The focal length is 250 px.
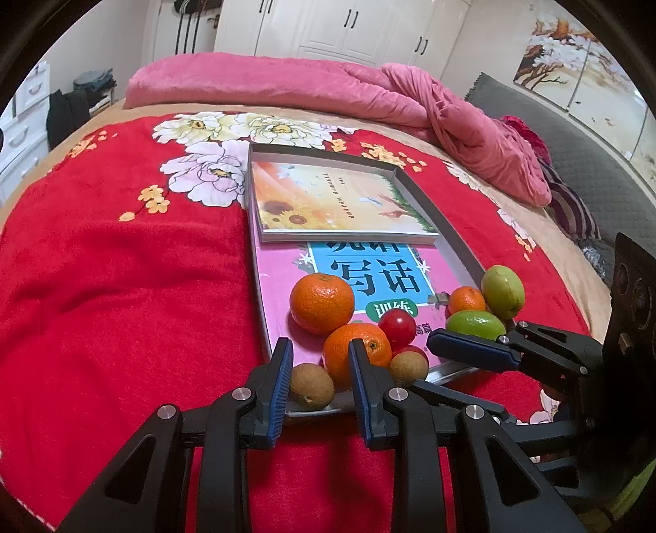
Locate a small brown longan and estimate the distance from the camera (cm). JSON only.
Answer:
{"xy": [311, 386], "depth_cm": 11.7}

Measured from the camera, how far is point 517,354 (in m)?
0.12

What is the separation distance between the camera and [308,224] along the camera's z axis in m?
0.22

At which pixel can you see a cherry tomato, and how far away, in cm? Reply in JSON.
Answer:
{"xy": [397, 328], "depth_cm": 16.3}

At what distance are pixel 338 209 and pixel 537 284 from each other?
0.35 metres

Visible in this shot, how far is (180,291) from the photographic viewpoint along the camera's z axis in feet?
0.54

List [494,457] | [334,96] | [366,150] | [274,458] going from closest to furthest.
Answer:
[494,457], [274,458], [366,150], [334,96]

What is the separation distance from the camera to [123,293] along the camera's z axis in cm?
15.0

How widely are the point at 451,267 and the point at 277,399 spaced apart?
251 mm

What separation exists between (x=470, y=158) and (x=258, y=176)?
0.62 meters

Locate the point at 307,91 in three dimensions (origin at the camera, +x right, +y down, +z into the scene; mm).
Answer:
(-41, -485, 515)

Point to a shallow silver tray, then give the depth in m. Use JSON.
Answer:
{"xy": [445, 224], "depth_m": 0.278}

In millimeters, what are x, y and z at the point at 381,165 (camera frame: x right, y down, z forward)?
(87, -172, 342)

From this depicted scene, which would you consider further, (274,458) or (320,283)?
(320,283)

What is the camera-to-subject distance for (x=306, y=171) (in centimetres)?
29.3

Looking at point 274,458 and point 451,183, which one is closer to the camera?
point 274,458

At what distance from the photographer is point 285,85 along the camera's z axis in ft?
1.63

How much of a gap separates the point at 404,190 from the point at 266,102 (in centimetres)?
44.2

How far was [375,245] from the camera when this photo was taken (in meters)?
0.24

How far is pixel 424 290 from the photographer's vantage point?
22.6 centimetres

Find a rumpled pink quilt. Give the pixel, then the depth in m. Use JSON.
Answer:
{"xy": [451, 107], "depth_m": 0.515}
